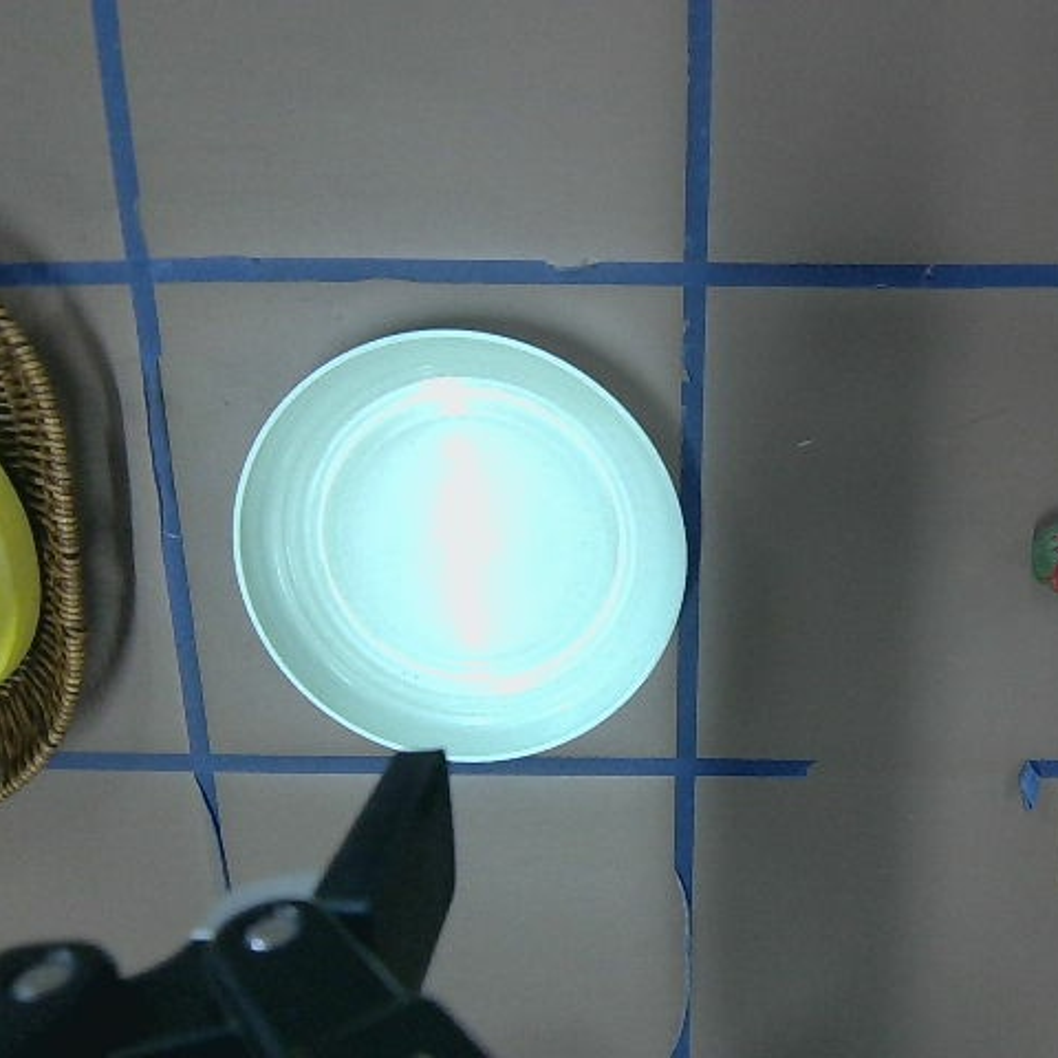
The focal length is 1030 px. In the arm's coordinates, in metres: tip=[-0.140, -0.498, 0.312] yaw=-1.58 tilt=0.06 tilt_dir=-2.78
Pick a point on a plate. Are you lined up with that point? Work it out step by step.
Plate: at (461, 534)
Going straight down, the gripper lands at: (710, 433)
Gap right in the picture ≈ -0.114 m
Gap up in the picture ≈ -0.044 m
Picture right, in the arm's axes = (cos(yaw), sin(yaw)) = (cos(-1.58), sin(-1.58)) = (-0.009, -1.000)
Picture up, in the arm's axes = (-sin(yaw), cos(yaw)) = (1.000, -0.009)
Move = gap right × picture right + gap up × picture up = -0.114 × (-0.009, -1.000) + (-0.044) × (1.000, -0.009) = (-0.043, 0.114) m
Goal = tip + move = (-0.140, -0.498) + (-0.043, 0.114) = (-0.183, -0.384) m
Length of the move = √((-0.043)² + 0.114²) = 0.122 m
Lined up (within 0.02 m)? 0.122 ≥ 0.02, so no
